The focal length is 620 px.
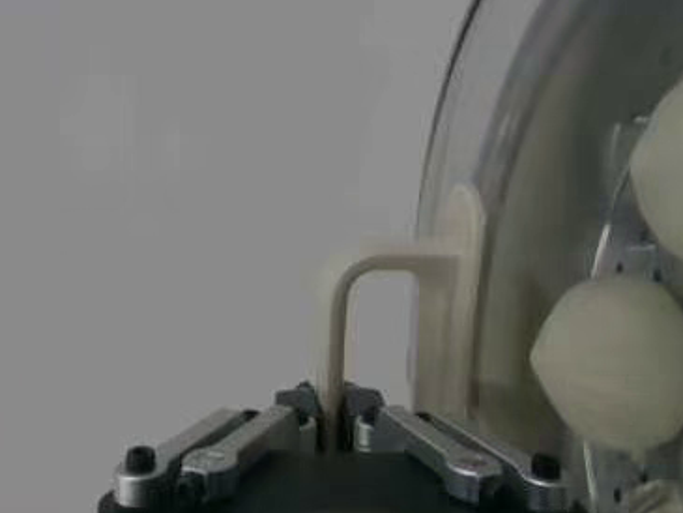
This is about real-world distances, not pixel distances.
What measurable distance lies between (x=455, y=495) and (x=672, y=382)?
0.144m

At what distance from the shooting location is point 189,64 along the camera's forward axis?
0.447 m

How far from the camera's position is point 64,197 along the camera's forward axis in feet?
1.443

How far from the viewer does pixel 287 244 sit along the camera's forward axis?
468 millimetres

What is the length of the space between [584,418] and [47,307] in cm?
36.7

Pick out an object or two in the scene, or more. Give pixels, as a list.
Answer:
- glass lid [524, 120]

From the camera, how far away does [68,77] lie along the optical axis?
43.4cm

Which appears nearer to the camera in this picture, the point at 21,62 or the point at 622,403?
the point at 622,403

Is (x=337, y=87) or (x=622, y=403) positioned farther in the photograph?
(x=337, y=87)

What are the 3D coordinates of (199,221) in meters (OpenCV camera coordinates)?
(-0.107, -0.026, 0.456)

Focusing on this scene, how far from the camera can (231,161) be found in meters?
0.456

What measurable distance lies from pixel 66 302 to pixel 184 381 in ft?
0.347

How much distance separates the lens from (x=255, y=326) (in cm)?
46.9

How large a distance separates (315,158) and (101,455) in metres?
0.280

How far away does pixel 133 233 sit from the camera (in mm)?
449

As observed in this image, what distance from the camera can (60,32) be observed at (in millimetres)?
432

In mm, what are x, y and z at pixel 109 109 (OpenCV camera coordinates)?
(-171, -108, 440)
